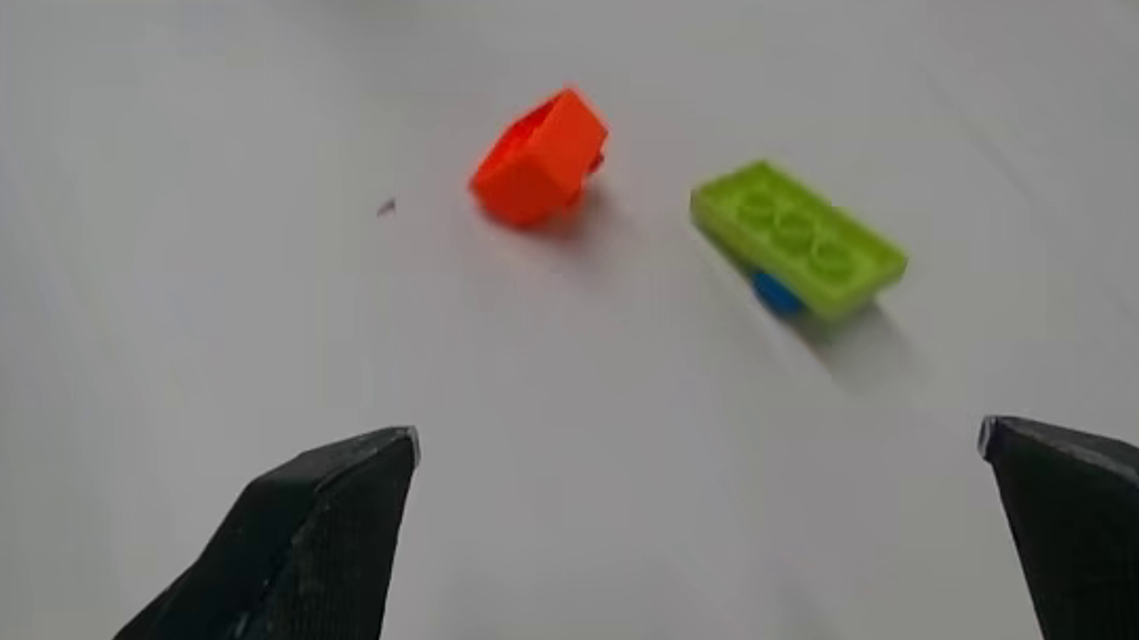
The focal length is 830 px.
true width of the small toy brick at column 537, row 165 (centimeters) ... 4
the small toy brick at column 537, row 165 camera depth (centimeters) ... 23
